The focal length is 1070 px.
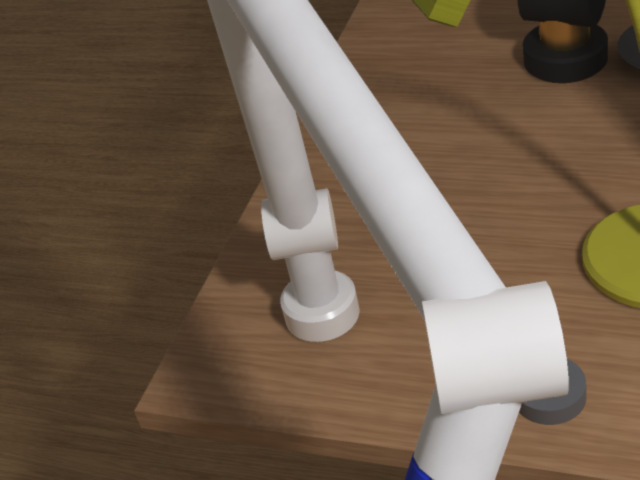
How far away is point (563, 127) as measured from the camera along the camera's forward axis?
1.251m

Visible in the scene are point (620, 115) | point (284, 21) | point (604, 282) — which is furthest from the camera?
point (620, 115)

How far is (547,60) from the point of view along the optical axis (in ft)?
4.276

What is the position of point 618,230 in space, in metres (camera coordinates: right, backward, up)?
(0.299, -1.076, 0.010)

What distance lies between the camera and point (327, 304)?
104.4 centimetres

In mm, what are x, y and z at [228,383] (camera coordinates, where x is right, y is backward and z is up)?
(-88, -1037, -138)

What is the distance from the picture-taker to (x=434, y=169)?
48.58 inches

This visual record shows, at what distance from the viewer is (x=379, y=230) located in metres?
0.574

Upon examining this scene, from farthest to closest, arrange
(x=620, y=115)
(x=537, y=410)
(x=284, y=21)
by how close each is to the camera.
(x=620, y=115) > (x=537, y=410) > (x=284, y=21)

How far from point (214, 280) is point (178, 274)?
1.425m

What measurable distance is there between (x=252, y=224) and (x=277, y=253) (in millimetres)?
232

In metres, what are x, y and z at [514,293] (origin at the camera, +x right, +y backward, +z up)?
(0.095, -0.523, -0.026)

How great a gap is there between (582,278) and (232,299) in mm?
358

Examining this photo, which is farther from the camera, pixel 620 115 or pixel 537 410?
pixel 620 115

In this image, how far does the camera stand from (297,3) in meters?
0.669

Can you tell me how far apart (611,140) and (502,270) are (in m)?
0.241

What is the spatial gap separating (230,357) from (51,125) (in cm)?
228.1

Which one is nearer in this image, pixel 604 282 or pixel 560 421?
pixel 560 421

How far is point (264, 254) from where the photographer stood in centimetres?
117.3

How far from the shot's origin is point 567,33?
1.292 metres

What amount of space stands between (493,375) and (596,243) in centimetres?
59.3

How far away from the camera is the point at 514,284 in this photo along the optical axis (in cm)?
107.0

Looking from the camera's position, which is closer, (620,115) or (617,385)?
(617,385)
